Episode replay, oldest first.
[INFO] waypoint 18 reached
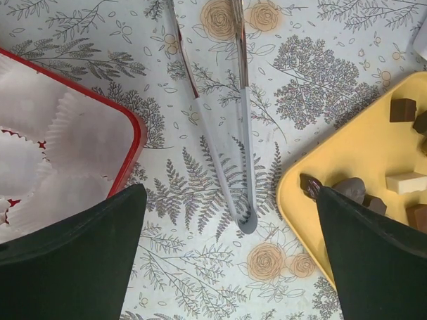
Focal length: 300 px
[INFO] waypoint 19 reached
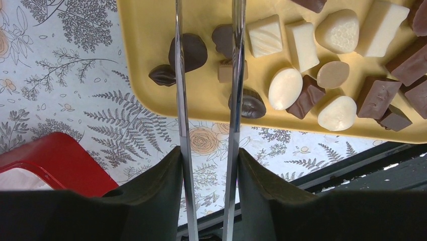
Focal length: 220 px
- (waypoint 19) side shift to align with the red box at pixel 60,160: 178 mm to the left
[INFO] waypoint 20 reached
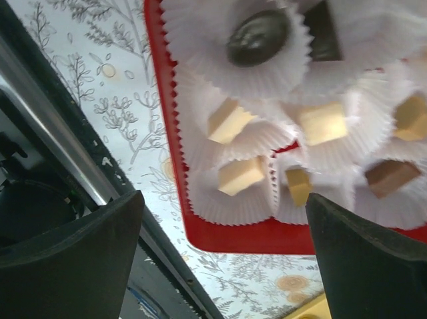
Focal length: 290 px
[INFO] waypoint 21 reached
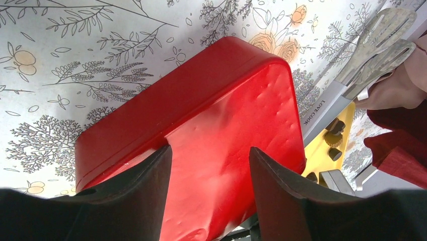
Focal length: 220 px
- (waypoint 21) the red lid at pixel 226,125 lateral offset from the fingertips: 11 mm to the right
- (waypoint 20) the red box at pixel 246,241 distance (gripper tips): 84 mm
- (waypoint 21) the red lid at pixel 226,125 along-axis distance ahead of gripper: 19 mm
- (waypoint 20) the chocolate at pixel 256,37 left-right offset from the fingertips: 16 mm to the right
